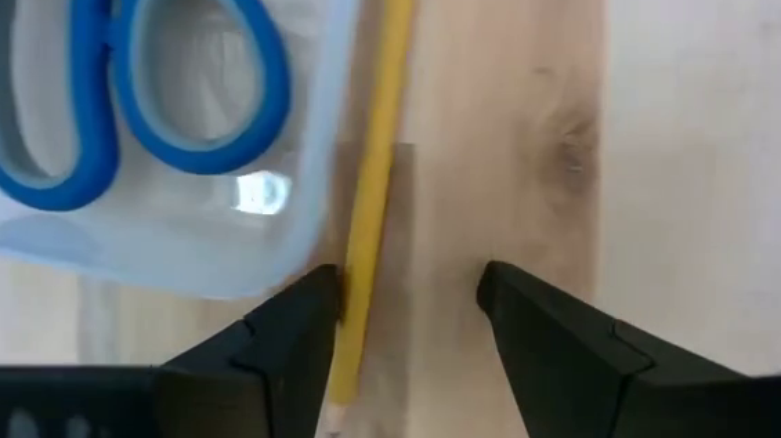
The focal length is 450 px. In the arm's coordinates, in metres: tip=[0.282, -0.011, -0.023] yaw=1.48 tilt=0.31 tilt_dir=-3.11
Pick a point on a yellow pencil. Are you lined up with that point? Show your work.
Yellow pencil: pixel (376, 177)
Where the gripper would land: (417, 285)
Gap right in the picture ≈ -0.009 m
Gap up in the picture ≈ 0.026 m
Picture right, in the arm's axes = (cos(yaw), sin(yaw)) = (cos(1.48), sin(1.48)) = (0.091, 0.996)
Picture up, in the arm's axes = (-sin(yaw), cos(yaw)) = (-0.996, 0.091)
Move = gap right * picture right + gap up * picture up = -0.009 * (0.091, 0.996) + 0.026 * (-0.996, 0.091) = (-0.027, -0.007) m
Goal = tip + move = (0.282, -0.011) + (-0.027, -0.007) = (0.255, -0.018) m
Length of the move = sqrt((-0.027)^2 + (-0.007)^2) = 0.028 m
Lined up (within 0.02 m)? 0.028 >= 0.02, so no
